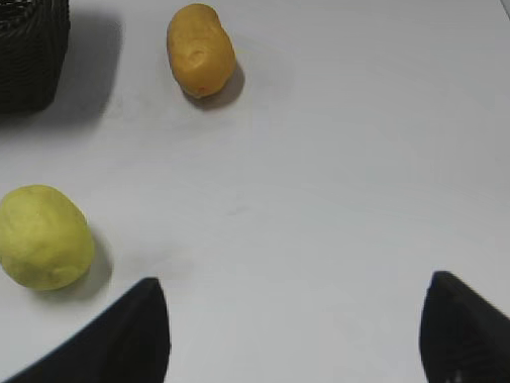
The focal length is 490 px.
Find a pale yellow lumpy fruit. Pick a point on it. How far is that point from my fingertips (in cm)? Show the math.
Where the fingertips would meet: at (298, 317), depth ≈ 12.1 cm
Pale yellow lumpy fruit: at (41, 238), depth ≈ 31.9 cm
Forward = object depth - fingertip depth = 31.9 - 12.1 = 19.8 cm
Right of the fingertips ≈ -16.5 cm
Down from the fingertips ≈ -0.9 cm
Distance = √(forward² + right² + down²) = √(19.8² + (-16.5)² + (-0.9)²) = 25.8 cm
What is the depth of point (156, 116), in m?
0.461
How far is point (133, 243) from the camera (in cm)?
38.3
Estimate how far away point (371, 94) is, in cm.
48.5
